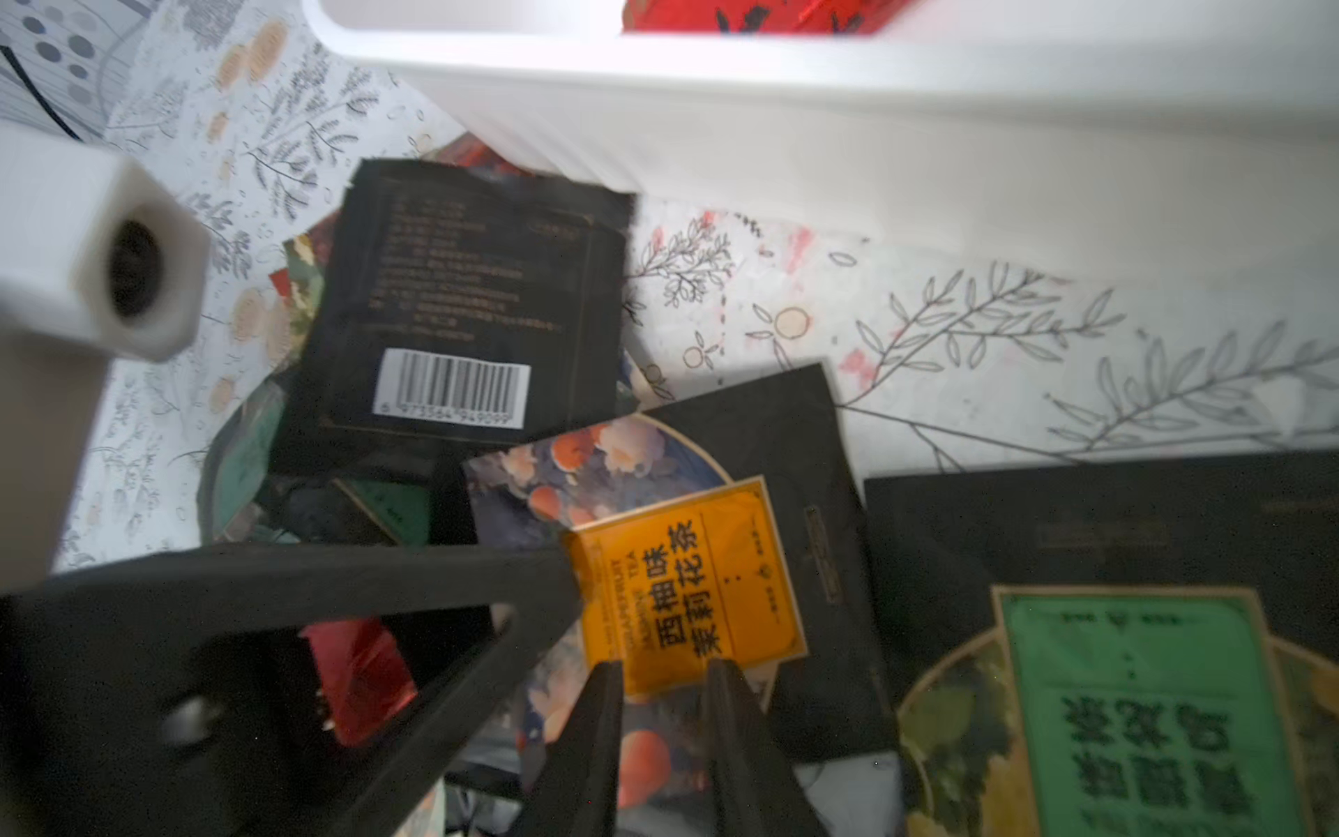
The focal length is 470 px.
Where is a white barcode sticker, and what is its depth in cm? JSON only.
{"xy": [434, 388], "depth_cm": 12.0}
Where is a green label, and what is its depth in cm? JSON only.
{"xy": [1146, 687], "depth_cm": 8.1}
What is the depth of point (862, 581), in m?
0.102
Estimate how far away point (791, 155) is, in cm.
8.6
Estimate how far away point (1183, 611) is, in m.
0.081
